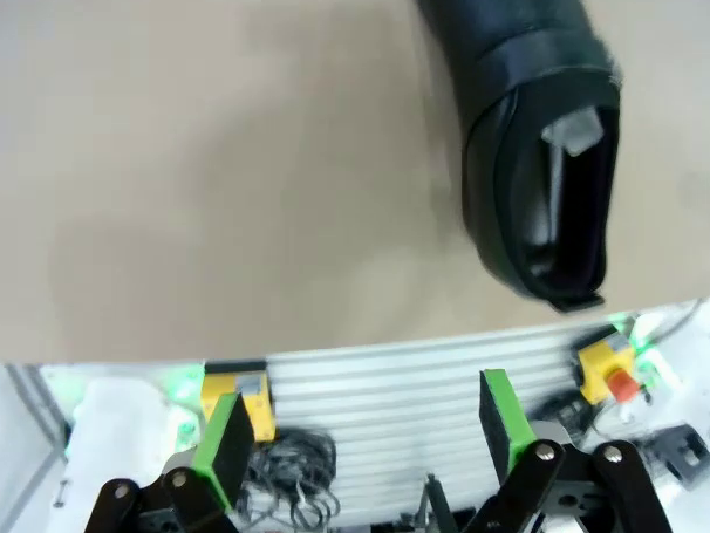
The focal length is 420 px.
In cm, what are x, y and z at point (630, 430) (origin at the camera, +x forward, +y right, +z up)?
(65.2, 52.8, -31.2)

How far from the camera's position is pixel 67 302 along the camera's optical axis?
0.263m

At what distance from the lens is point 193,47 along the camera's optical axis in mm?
202

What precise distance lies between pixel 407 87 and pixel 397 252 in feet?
0.347

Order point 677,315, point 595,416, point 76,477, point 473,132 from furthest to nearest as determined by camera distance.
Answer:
point 595,416 → point 677,315 → point 76,477 → point 473,132

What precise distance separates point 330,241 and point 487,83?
14.2cm

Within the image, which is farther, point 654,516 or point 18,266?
point 18,266

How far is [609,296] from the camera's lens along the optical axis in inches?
12.68

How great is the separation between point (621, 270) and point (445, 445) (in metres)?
0.400

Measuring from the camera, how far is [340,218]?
0.261m

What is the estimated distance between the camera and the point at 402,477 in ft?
2.042

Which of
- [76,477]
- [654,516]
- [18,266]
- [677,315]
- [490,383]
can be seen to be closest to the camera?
[654,516]

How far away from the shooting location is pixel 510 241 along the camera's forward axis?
187 mm

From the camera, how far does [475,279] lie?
0.295 meters

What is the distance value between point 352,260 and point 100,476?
0.343 m

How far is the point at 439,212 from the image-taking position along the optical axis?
26.7cm

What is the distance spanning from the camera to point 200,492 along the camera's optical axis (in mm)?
86

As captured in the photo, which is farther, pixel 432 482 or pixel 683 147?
pixel 432 482

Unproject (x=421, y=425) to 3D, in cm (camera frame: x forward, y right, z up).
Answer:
(56.4, 9.3, -22.3)

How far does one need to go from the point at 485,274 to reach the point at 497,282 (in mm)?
13

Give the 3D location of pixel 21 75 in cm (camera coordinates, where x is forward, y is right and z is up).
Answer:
(18.6, -20.7, 11.9)

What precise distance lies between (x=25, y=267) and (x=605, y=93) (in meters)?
0.368

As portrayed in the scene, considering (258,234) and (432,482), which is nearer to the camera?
(258,234)
